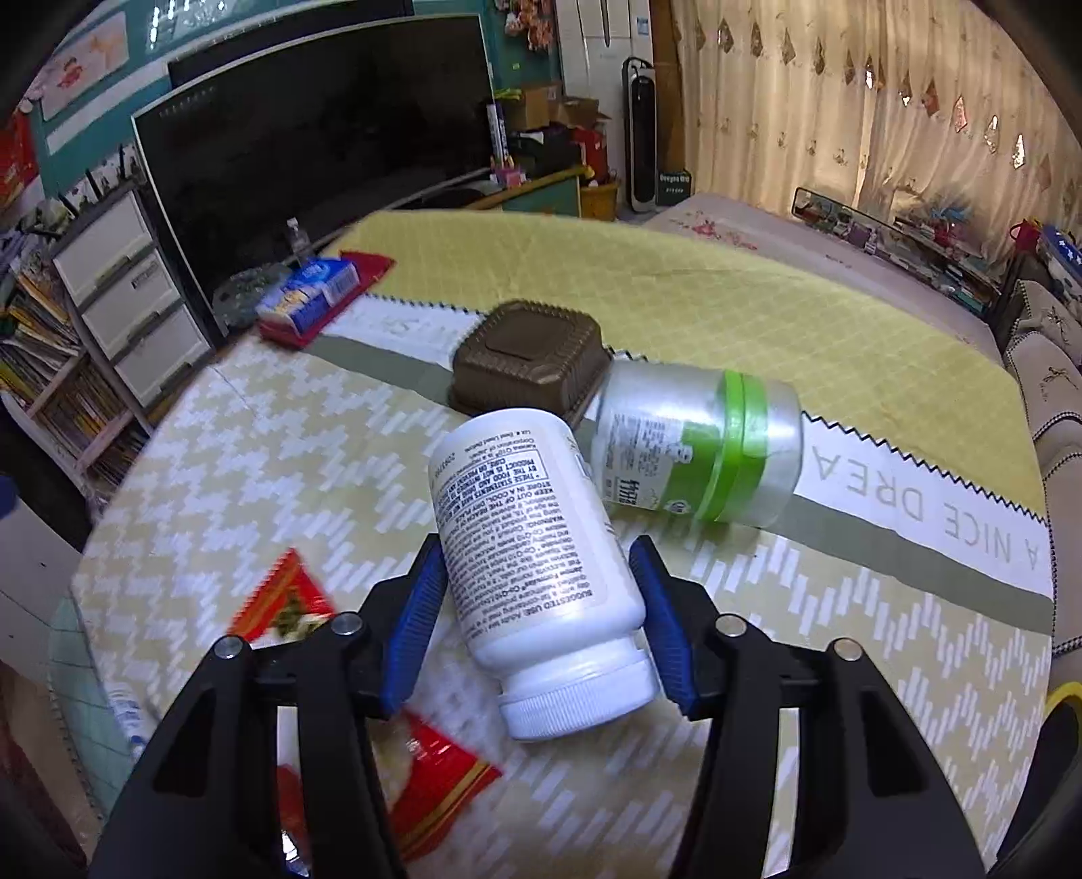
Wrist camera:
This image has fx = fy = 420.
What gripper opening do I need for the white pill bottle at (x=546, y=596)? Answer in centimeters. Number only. 4.2
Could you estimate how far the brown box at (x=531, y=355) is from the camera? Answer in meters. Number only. 0.182
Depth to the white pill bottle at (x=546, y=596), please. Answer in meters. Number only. 0.085
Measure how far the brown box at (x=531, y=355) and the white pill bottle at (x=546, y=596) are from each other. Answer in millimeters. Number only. 121
